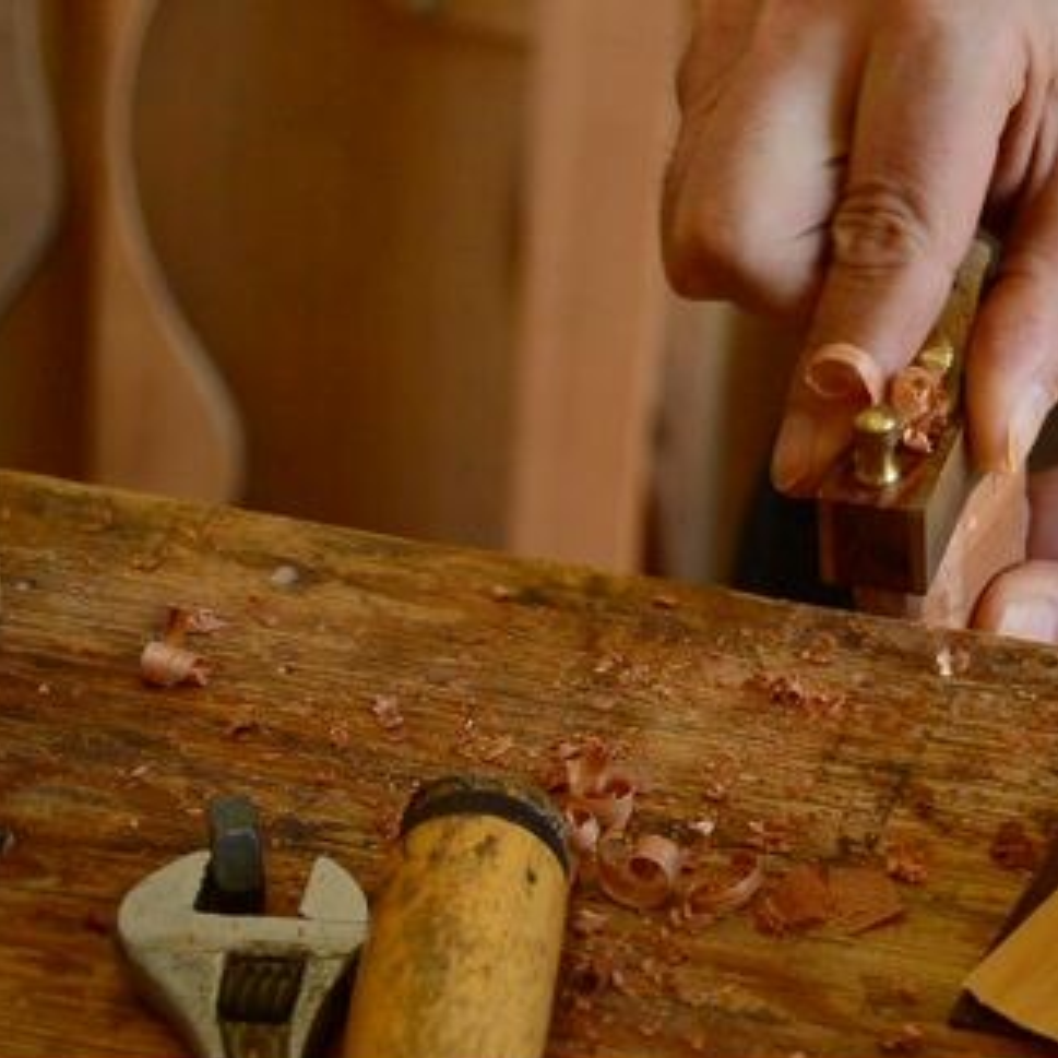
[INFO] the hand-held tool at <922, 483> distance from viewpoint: 665 millimetres.
